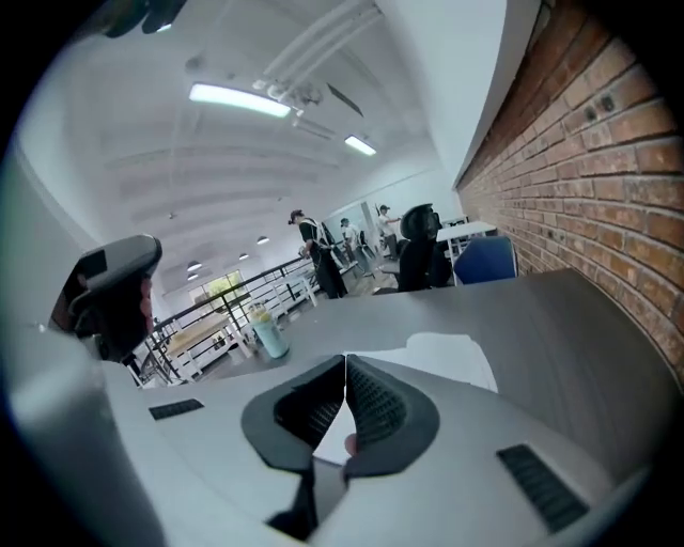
Q1. Which is the more faraway one, the book seen at (454,358) or the surface at (360,317)? Reply in plain English.
A1. The surface at (360,317), by depth.

Q2. Can you estimate how far the surface at (452,140) is from the book seen at (454,358)? Reply in plain English.
A2. Estimated: 202.0 centimetres.

Q3. how far away is the surface at (476,368) from the camera in this shot
Reply in plain English.
A3. Its depth is about 24.2 centimetres.

Q4. Compare the depth of the surface at (271,362) and the surface at (296,142). Which is farther? Reply in plain English.
A4. That's the surface at (296,142).

Q5. Tell me whether the surface at (452,140) is closer to the camera than the surface at (321,143).
A5. yes

